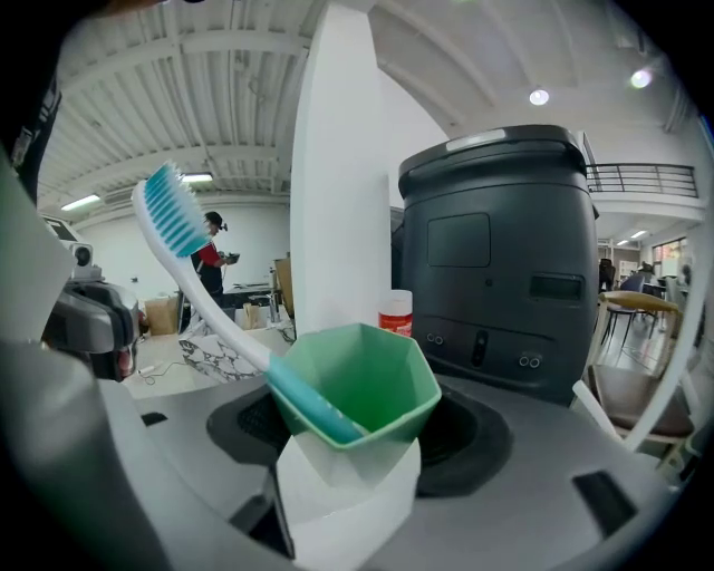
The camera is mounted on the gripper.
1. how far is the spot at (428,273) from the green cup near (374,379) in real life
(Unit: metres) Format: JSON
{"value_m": 0.374}
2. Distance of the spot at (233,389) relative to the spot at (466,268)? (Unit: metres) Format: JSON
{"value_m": 0.431}
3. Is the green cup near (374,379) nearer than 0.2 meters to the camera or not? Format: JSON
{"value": true}
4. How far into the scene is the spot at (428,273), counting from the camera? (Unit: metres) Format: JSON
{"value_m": 0.425}
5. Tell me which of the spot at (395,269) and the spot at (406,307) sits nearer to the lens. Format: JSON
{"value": "spot at (406,307)"}
